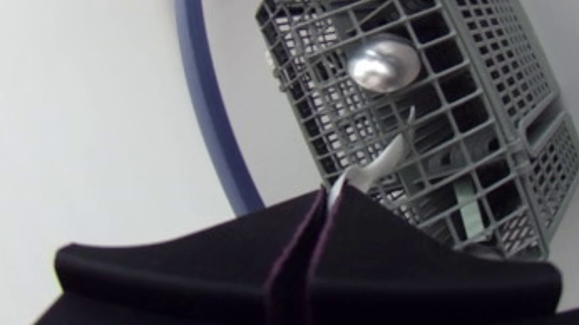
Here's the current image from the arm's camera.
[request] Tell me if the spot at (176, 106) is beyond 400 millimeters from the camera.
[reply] Yes
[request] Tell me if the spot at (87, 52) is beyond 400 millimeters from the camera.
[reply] Yes
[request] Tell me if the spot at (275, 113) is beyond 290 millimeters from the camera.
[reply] Yes
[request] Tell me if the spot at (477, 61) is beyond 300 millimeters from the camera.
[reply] No
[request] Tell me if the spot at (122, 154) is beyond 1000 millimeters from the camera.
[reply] No
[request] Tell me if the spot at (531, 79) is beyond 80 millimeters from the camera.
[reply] Yes
